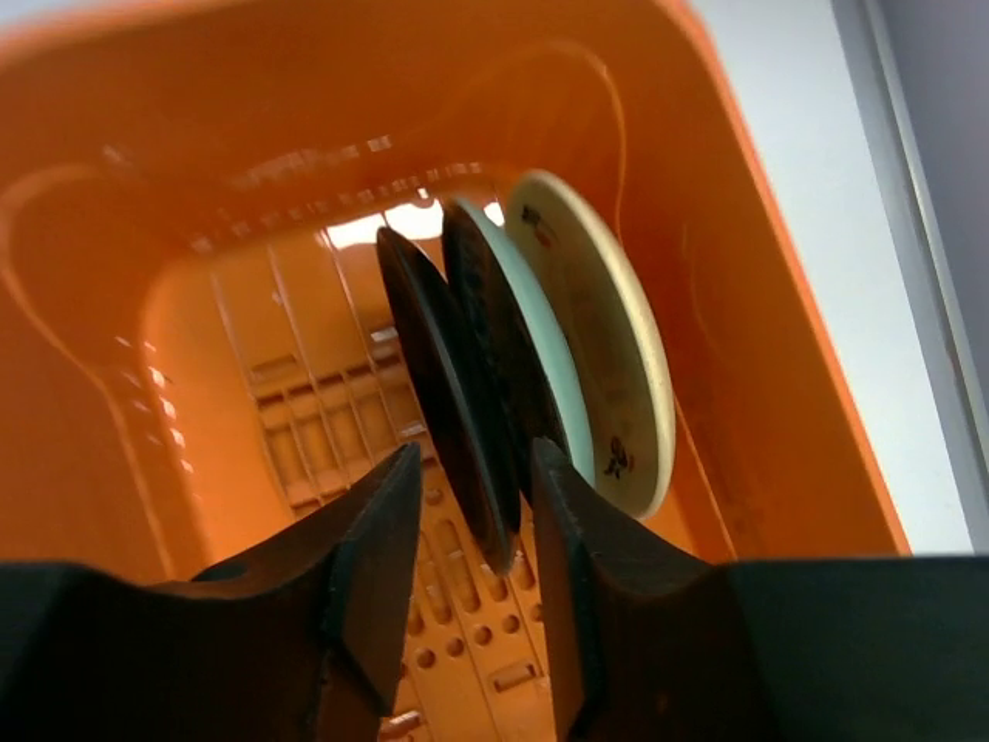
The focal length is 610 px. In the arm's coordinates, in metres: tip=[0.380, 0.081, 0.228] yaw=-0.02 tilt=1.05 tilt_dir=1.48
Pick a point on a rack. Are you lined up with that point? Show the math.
Rack: pixel (141, 402)
Going straight down, the gripper lands at: (467, 460)
Offset right in the image ≈ -0.148 m
Offset up in the image ≈ 0.032 m
Image right, in the arm's axes = (cos(yaw), sin(yaw)) = (cos(-0.02), sin(-0.02)) = (1.000, -0.020)
Image up, in the arm's axes = (-sin(yaw), cos(yaw)) = (0.020, 1.000)
Move = offset right × image right + offset up × image up = -0.148 × (1.000, -0.020) + 0.032 × (0.020, 1.000) = (-0.147, 0.035) m
New position = tip + move = (0.380, 0.081) + (-0.147, 0.035) = (0.233, 0.116) m
Length of the move = √((-0.147)² + 0.035²) = 0.151 m
Lined up (within 0.02 m)? 0.151 ≥ 0.02, so no
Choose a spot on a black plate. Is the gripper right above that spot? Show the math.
Black plate: pixel (435, 356)
Going straight down, the gripper lands at: (467, 460)
Offset right in the image ≈ -0.011 m
Offset up in the image ≈ 0.032 m
Image right, in the arm's axes = (cos(yaw), sin(yaw)) = (cos(-0.02), sin(-0.02)) = (1.000, -0.020)
Image up, in the arm's axes = (-sin(yaw), cos(yaw)) = (0.020, 1.000)
Move = offset right × image right + offset up × image up = -0.011 × (1.000, -0.020) + 0.032 × (0.020, 1.000) = (-0.010, 0.032) m
New position = tip + move = (0.380, 0.081) + (-0.010, 0.032) = (0.370, 0.113) m
Length of the move = √((-0.010)² + 0.032²) = 0.034 m
Lined up (within 0.02 m)? 0.034 ≥ 0.02, so no
